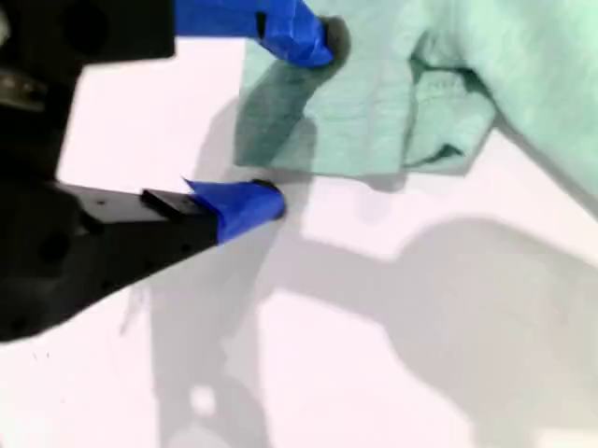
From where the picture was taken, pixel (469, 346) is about 0.097 metres away.
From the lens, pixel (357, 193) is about 0.111 metres away.
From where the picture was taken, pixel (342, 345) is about 0.117 metres away.
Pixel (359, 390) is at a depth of 0.114 metres.
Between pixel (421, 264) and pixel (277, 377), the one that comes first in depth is pixel (421, 264).
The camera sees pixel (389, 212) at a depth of 0.107 metres.
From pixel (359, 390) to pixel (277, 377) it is 0.030 metres.
